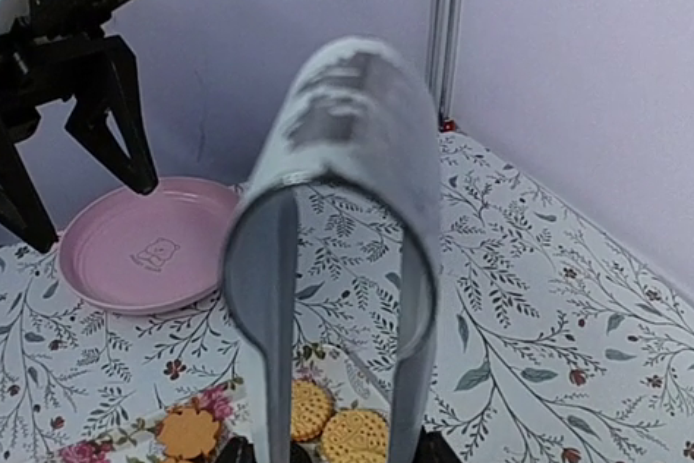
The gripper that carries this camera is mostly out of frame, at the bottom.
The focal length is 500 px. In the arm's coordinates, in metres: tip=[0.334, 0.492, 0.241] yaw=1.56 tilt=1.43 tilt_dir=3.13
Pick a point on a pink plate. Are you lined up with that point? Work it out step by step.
Pink plate: at (142, 255)
Going straight down, the gripper lands: below the image
Gap right in the image ≈ -0.183 m
Gap up in the image ≈ 0.315 m
Image right, in the arm's axes = (cos(yaw), sin(yaw)) = (cos(1.56), sin(1.56)) = (0.011, 1.000)
Image up, in the arm's axes = (-sin(yaw), cos(yaw)) = (-1.000, 0.011)
Move = gap right * image right + gap up * image up = -0.183 * (0.011, 1.000) + 0.315 * (-1.000, 0.011) = (-0.317, -0.180) m
Goal = tip + move = (0.334, 0.492) + (-0.317, -0.180) = (0.017, 0.312) m
Distance to move = sqrt((-0.317)^2 + (-0.180)^2) = 0.365 m
Lined up (within 0.02 m)? 0.365 >= 0.02, so no
